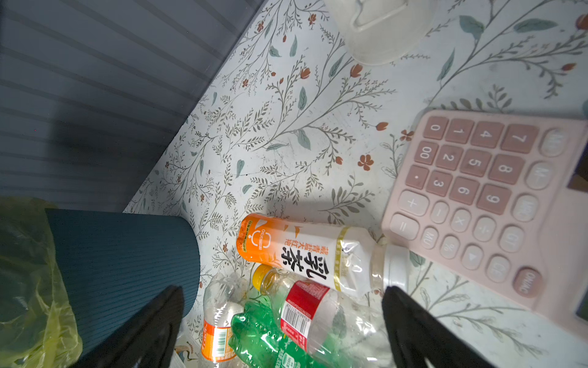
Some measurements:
> What translation, in m, carries the fingertip point onto the pink calculator? Express it along the camera axes: x right, y up, z backward.
0.150, 0.031, -0.058
> Estimate where the green bottle is relative to the camera in 3D, returning x, y, z in m with axes x right, y up, z backward.
-0.022, -0.185, -0.242
